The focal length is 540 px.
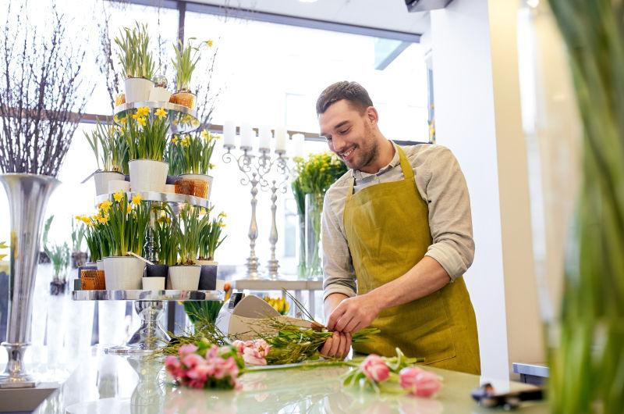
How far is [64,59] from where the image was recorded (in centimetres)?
231

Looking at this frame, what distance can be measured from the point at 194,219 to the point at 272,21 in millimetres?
3323

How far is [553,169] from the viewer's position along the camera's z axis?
0.72 feet

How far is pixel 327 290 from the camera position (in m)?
1.94

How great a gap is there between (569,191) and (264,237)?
157 inches

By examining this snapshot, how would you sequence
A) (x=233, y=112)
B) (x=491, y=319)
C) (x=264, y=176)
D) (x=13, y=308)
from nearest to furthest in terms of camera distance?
1. (x=13, y=308)
2. (x=491, y=319)
3. (x=233, y=112)
4. (x=264, y=176)

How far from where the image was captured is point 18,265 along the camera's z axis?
6.40 feet

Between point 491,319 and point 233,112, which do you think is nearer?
point 491,319

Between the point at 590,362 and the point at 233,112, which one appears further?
the point at 233,112

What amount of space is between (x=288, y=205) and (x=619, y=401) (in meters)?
4.12

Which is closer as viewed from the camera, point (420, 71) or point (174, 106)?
point (174, 106)

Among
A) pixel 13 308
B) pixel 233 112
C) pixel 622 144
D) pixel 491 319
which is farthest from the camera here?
pixel 233 112

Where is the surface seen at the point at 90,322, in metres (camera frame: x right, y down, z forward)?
(-1.24, 0.64, 3.03)

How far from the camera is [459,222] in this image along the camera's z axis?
172 cm

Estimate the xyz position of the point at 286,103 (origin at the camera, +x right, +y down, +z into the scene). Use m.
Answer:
(-0.22, -0.90, 4.71)

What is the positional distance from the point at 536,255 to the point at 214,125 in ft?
14.0

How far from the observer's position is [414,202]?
1.83m

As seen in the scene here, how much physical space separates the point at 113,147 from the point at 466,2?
77.3 inches

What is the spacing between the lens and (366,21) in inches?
197

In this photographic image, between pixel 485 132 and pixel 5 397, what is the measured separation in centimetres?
233

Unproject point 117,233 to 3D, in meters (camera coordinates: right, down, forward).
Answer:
(-0.68, 0.09, 1.90)

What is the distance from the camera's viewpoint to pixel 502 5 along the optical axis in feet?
8.84

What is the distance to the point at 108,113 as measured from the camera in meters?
4.11
